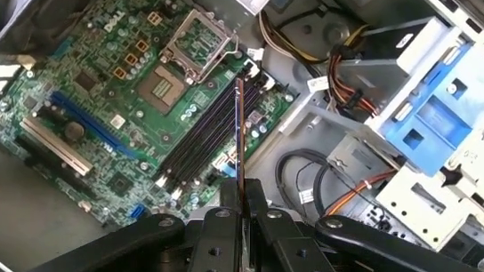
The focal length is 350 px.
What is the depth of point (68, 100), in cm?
37.2
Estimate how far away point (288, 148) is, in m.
0.400
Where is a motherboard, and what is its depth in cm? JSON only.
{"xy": [123, 116], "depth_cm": 37.8}
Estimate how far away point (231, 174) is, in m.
0.364
